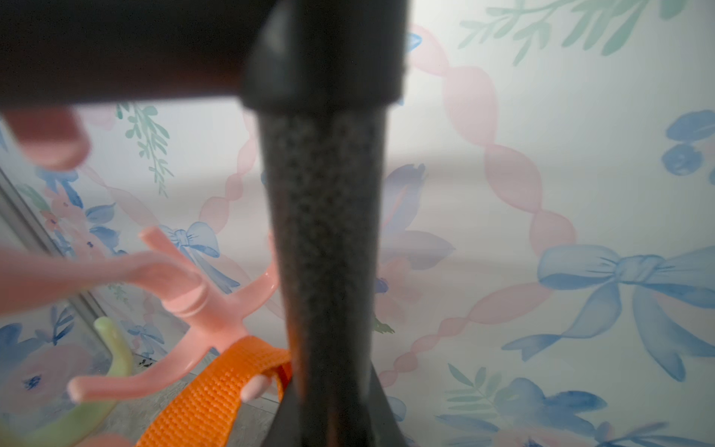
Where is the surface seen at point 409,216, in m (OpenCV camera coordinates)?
(0.056, -0.007, 0.283)

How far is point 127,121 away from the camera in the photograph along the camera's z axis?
0.322 meters

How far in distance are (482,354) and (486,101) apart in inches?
11.30

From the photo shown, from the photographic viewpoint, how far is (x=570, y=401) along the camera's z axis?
13.01 inches

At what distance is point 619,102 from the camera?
0.200 meters

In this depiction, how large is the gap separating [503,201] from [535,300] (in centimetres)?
11.6

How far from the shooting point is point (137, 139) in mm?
332

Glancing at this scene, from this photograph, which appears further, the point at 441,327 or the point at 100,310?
the point at 100,310

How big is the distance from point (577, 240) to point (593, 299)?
0.067m

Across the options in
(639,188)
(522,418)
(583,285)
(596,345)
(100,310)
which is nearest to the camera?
(639,188)

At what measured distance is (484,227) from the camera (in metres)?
0.266

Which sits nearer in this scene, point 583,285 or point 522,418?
point 583,285

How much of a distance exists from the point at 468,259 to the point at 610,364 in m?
0.187

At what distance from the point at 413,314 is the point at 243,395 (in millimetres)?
280

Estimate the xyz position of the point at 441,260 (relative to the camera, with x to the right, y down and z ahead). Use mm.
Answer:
(95, 39, 295)

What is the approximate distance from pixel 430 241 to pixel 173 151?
0.351 m

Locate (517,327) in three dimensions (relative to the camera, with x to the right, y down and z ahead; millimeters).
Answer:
(185, 112, 306)

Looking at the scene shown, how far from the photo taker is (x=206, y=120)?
0.295 m

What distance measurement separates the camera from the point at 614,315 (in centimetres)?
26.9

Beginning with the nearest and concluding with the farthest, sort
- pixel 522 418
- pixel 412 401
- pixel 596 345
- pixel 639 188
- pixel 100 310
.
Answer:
pixel 639 188 → pixel 596 345 → pixel 522 418 → pixel 412 401 → pixel 100 310

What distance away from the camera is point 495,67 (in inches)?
8.23

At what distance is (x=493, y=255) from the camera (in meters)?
0.277

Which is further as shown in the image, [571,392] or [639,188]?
[571,392]
